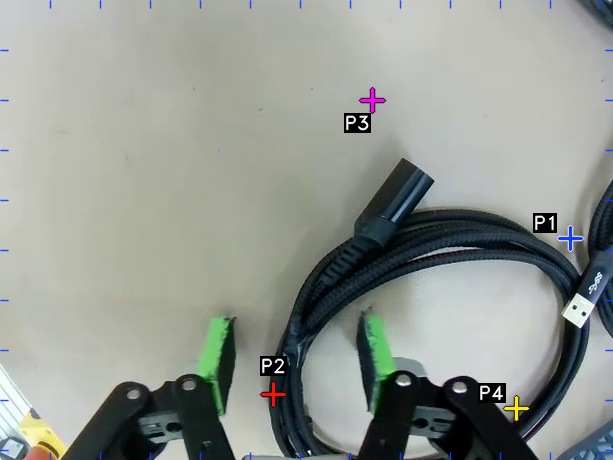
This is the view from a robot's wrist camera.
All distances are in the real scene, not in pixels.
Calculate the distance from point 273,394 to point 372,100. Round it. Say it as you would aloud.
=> Thirteen centimetres
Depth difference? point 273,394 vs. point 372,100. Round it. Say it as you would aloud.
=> Two centimetres
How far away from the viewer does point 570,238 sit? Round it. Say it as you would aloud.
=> Fifteen centimetres
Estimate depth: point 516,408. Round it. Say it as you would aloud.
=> Eighteen centimetres
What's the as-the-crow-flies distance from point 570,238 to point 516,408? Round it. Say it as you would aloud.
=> Ten centimetres
